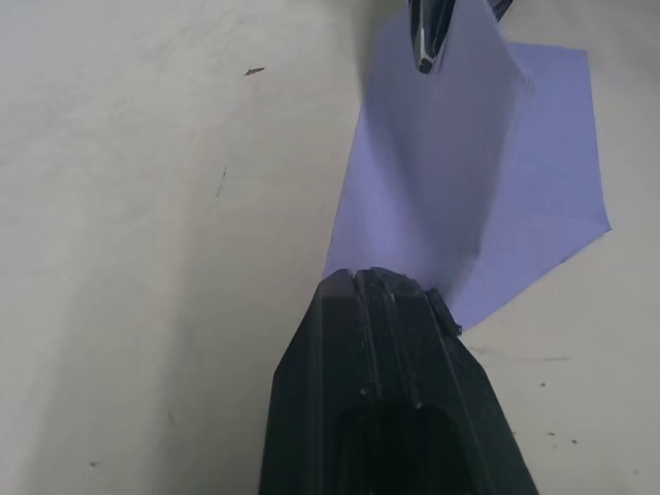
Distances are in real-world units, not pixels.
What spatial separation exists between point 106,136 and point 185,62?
0.041 meters

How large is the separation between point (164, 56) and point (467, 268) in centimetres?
13.7

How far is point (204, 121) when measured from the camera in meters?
0.136

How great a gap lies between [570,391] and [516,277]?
1.10 inches

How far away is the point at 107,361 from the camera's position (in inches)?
3.73

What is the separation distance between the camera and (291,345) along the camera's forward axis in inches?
2.87

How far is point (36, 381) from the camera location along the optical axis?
0.093 m

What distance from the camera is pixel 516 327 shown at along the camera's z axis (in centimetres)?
9.4

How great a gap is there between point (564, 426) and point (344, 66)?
0.406ft

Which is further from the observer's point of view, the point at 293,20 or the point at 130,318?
the point at 293,20

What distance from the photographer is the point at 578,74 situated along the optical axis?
5.26 inches

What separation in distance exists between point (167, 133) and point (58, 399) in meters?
0.085

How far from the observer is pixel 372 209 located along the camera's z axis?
0.355 feet

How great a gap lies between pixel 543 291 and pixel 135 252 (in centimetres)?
10.8

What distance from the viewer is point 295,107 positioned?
5.26 inches

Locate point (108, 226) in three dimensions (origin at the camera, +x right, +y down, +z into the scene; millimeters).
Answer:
(-65, -6, 119)

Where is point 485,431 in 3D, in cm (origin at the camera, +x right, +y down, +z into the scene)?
(2.2, 2.6, 5.7)

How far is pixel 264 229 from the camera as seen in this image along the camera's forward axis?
0.111m

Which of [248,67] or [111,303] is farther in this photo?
[248,67]

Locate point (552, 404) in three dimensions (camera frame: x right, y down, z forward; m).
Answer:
(0.050, 0.035, 0.090)

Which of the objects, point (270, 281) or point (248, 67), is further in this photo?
point (248, 67)
